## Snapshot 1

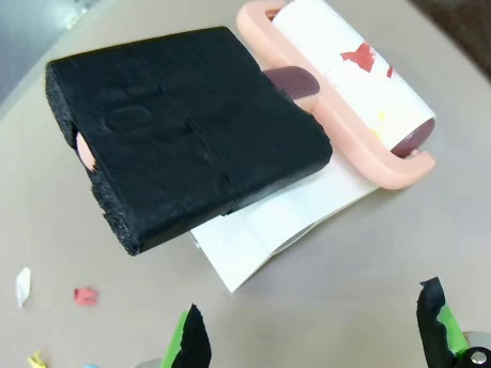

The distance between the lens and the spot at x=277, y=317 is two hundred thirty-four millimetres.
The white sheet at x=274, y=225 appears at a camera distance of one hundred fifty-five millimetres.
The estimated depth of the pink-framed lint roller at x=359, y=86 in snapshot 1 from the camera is one hundred eighty-three millimetres.
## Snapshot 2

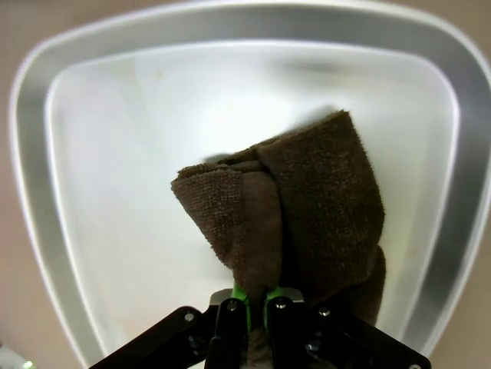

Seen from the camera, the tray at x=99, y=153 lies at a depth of one hundred sixty-five millimetres.
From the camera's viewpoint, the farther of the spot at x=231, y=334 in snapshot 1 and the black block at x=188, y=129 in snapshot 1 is the spot at x=231, y=334 in snapshot 1.
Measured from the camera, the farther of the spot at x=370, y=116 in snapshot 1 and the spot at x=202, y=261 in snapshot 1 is the spot at x=202, y=261 in snapshot 1.
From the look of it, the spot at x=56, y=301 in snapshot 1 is two hundred seventy-nine millimetres from the camera.
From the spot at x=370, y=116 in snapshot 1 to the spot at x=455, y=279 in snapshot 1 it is one hundred nineteen millimetres.
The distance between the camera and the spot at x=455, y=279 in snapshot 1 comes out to two hundred nine millimetres.
